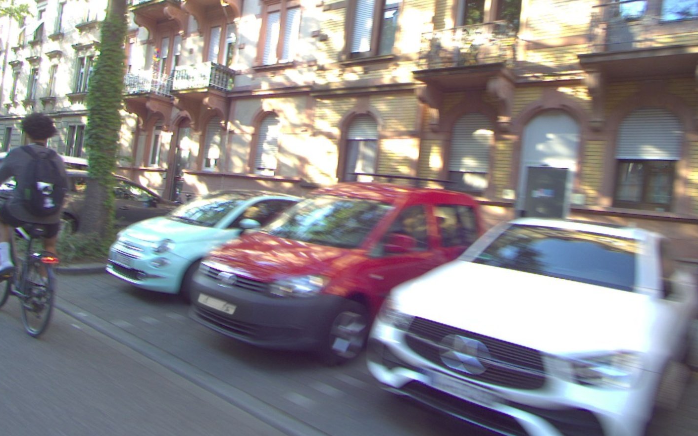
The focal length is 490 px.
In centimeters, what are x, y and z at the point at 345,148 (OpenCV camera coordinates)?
(-11, -196, 1429)

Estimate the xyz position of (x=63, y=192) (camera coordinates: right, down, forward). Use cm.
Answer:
(-268, -23, 465)

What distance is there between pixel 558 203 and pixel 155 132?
17.0 metres

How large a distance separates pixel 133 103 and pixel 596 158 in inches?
714

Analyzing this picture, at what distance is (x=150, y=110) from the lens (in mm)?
19471

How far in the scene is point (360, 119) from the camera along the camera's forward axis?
14.1m

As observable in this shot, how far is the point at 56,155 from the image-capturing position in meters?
4.73

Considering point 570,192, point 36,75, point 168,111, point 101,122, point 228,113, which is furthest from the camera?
point 36,75

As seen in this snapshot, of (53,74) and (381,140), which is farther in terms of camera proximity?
(53,74)

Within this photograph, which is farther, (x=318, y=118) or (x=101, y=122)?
(x=318, y=118)

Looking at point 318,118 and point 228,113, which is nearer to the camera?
point 318,118

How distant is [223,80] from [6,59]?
972 inches

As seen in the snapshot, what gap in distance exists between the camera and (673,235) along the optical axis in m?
9.09

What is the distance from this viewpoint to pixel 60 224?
15.3ft

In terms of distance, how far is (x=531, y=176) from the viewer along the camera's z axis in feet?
36.7

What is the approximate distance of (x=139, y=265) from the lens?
6.16 m

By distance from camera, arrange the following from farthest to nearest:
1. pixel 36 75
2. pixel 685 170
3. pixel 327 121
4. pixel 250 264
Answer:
pixel 36 75 > pixel 327 121 > pixel 685 170 > pixel 250 264

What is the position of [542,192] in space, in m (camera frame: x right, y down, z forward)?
(4.35, -0.54, 10.85)

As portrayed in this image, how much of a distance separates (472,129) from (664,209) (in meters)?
4.53

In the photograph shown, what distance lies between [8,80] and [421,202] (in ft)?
119

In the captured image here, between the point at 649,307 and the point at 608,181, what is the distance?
7.24 meters

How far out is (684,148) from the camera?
913cm

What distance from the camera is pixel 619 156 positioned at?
993 cm
